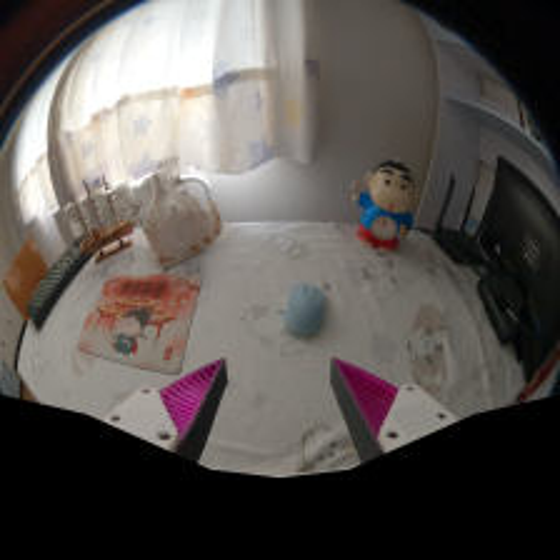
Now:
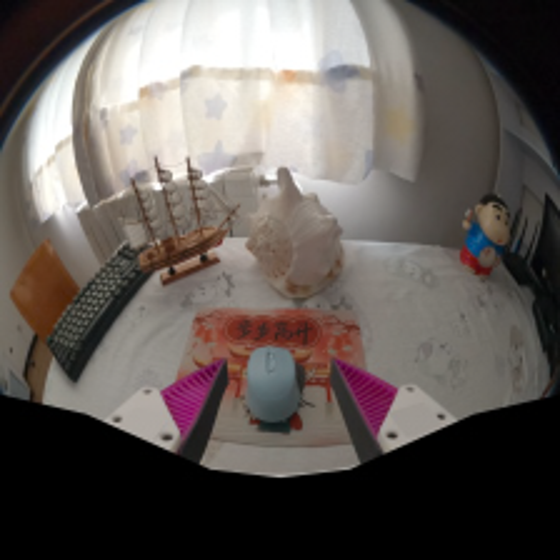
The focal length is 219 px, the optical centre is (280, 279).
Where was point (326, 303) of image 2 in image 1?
[183, 270]
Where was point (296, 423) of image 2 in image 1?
[134, 349]
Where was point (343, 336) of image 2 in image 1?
[185, 293]
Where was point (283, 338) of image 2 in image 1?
[145, 293]
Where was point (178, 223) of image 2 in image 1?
[101, 220]
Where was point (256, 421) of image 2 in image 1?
[114, 344]
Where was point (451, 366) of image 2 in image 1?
[285, 331]
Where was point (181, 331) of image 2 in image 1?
[96, 291]
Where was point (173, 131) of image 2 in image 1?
[115, 146]
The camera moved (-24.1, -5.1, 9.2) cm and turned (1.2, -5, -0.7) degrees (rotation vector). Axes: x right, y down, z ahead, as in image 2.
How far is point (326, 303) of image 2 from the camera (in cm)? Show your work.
In image 1: (183, 270)
Lens distortion: too large to triangulate
Depth by eye: about 35.6 cm
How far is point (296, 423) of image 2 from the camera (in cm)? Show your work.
In image 1: (134, 349)
Lens distortion: too large to triangulate
Depth by eye: about 21.8 cm
